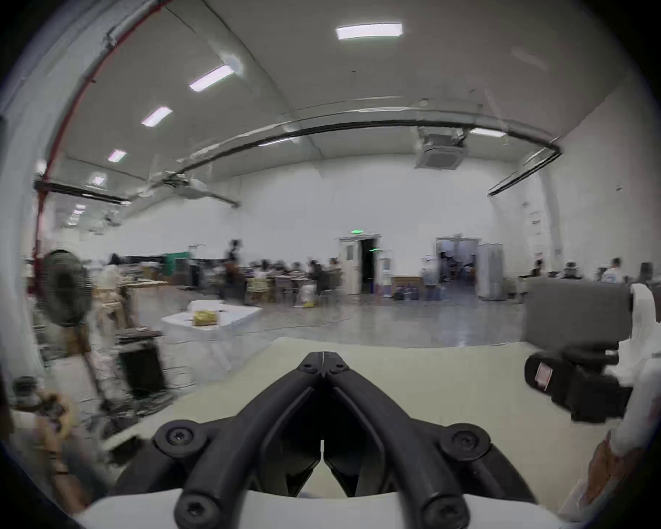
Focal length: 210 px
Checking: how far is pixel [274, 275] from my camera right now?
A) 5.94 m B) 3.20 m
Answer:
A) 5.94 m
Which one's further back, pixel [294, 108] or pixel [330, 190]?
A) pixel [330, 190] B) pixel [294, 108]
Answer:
A) pixel [330, 190]
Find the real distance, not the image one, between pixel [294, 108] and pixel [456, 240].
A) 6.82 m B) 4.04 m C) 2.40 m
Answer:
A) 6.82 m
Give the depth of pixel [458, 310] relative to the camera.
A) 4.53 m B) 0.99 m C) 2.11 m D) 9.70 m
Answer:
A) 4.53 m
